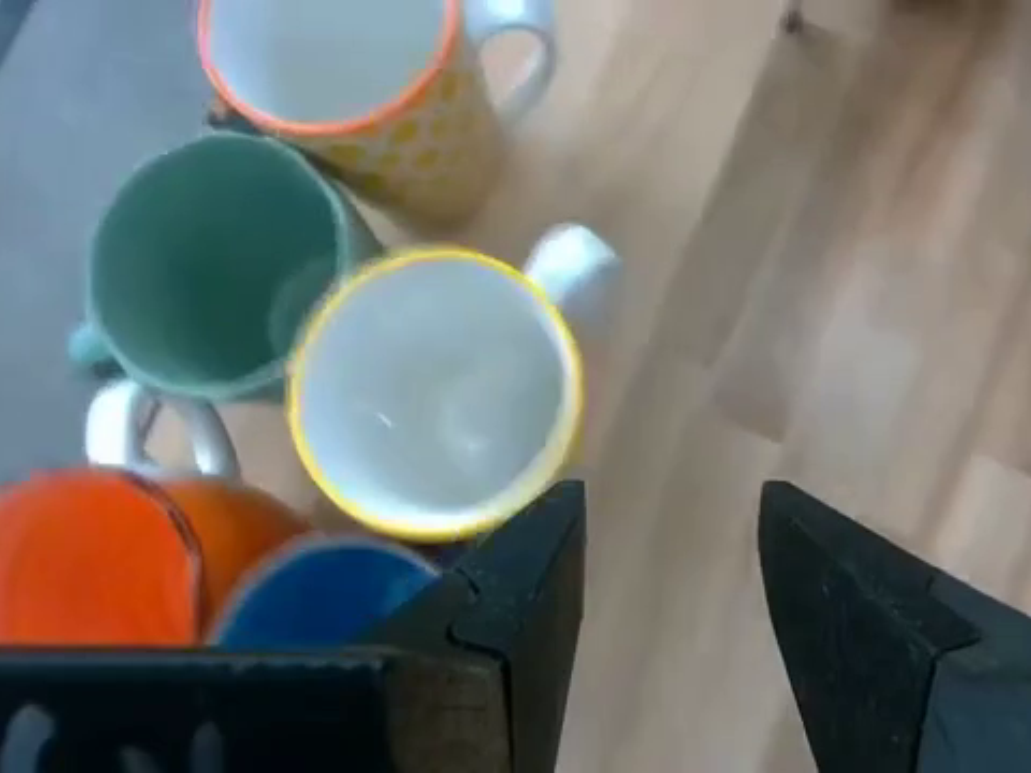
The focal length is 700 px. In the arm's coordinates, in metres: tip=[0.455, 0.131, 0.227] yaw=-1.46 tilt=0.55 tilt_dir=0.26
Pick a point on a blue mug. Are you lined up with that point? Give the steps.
Blue mug: pixel (325, 591)
Going straight down, the gripper lands at: (685, 522)
Offset right in the picture ≈ -0.109 m
Offset up in the picture ≈ -0.022 m
Picture right, in the arm's axes = (cos(yaw), sin(yaw)) = (cos(-1.46), sin(-1.46)) = (0.111, -0.994)
Picture up, in the arm's axes = (-sin(yaw), cos(yaw)) = (0.994, 0.111)
Move = offset right × picture right + offset up × picture up = -0.109 × (0.111, -0.994) + (-0.022) × (0.994, 0.111) = (-0.034, 0.106) m
Target = tip + move = (0.455, 0.131) + (-0.034, 0.106) = (0.421, 0.237) m
Length of the move = √((-0.034)² + 0.106²) = 0.111 m
Lined up (within 0.02 m)? 0.111 ≥ 0.02, so no
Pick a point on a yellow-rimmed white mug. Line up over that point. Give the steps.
Yellow-rimmed white mug: pixel (437, 391)
Going straight down, the gripper lands at: (685, 522)
Offset right in the picture ≈ -0.078 m
Offset up in the picture ≈ 0.040 m
Picture right, in the arm's axes = (cos(yaw), sin(yaw)) = (cos(-1.46), sin(-1.46)) = (0.111, -0.994)
Picture up, in the arm's axes = (-sin(yaw), cos(yaw)) = (0.994, 0.111)
Move = offset right × picture right + offset up × picture up = -0.078 × (0.111, -0.994) + 0.040 × (0.994, 0.111) = (0.031, 0.082) m
Target = tip + move = (0.455, 0.131) + (0.031, 0.082) = (0.486, 0.213) m
Length of the move = √(0.031² + 0.082²) = 0.088 m
Lined up to begin with (within 0.02 m)? 0.088 ≥ 0.02, so no
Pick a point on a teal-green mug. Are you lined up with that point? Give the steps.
Teal-green mug: pixel (207, 269)
Going straight down, the gripper lands at: (685, 522)
Offset right in the picture ≈ -0.177 m
Offset up in the picture ≈ 0.093 m
Picture right, in the arm's axes = (cos(yaw), sin(yaw)) = (cos(-1.46), sin(-1.46)) = (0.111, -0.994)
Picture up, in the arm's axes = (-sin(yaw), cos(yaw)) = (0.994, 0.111)
Move = offset right × picture right + offset up × picture up = -0.177 × (0.111, -0.994) + 0.093 × (0.994, 0.111) = (0.073, 0.186) m
Target = tip + move = (0.455, 0.131) + (0.073, 0.186) = (0.528, 0.317) m
Length of the move = √(0.073² + 0.186²) = 0.200 m
Lined up (within 0.02 m)? 0.200 ≥ 0.02, so no
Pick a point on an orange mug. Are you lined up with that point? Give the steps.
Orange mug: pixel (67, 563)
Going straight down, the gripper lands at: (685, 522)
Offset right in the picture ≈ -0.190 m
Offset up in the picture ≈ -0.014 m
Picture right, in the arm's axes = (cos(yaw), sin(yaw)) = (cos(-1.46), sin(-1.46)) = (0.111, -0.994)
Picture up, in the arm's axes = (-sin(yaw), cos(yaw)) = (0.994, 0.111)
Move = offset right × picture right + offset up × picture up = -0.190 × (0.111, -0.994) + (-0.014) × (0.994, 0.111) = (-0.035, 0.187) m
Target = tip + move = (0.455, 0.131) + (-0.035, 0.187) = (0.420, 0.318) m
Length of the move = √((-0.035)² + 0.187²) = 0.190 m
Lined up (within 0.02 m)? 0.190 ≥ 0.02, so no
